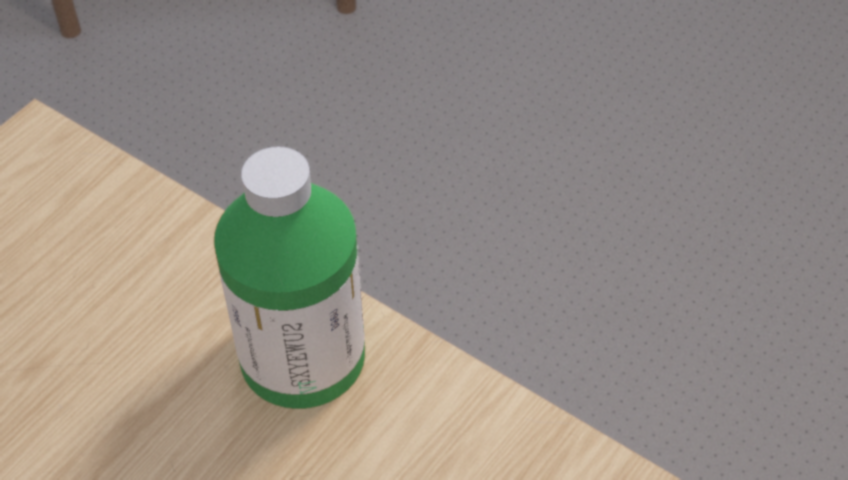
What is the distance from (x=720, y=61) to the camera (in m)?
1.747

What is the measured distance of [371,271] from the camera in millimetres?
1534

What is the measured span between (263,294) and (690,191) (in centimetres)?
108.6

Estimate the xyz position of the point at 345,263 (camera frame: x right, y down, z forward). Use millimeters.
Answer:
(-37, 11, 608)

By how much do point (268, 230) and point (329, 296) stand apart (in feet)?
0.152

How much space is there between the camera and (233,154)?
1651 millimetres

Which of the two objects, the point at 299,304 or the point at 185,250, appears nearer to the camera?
the point at 299,304

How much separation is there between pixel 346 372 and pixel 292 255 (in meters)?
0.101

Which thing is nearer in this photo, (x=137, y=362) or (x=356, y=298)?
(x=356, y=298)

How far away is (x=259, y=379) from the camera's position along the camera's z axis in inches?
26.19

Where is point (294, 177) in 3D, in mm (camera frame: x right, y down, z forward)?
(-58, -28, 581)

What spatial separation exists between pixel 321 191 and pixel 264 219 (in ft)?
0.121

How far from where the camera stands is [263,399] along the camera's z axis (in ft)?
2.233

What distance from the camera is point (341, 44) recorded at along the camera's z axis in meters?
1.775

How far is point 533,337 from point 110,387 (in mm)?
838

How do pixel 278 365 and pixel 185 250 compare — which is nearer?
pixel 278 365

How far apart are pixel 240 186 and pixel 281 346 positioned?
3.299 ft

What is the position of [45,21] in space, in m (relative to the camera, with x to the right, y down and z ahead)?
(-0.525, -0.303, 1.810)

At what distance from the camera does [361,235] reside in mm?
1568

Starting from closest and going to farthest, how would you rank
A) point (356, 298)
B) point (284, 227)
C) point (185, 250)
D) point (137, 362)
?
point (284, 227)
point (356, 298)
point (137, 362)
point (185, 250)

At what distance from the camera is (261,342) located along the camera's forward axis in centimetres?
63.4

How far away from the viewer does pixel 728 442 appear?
138.7 cm

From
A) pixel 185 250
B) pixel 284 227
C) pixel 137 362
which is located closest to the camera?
pixel 284 227
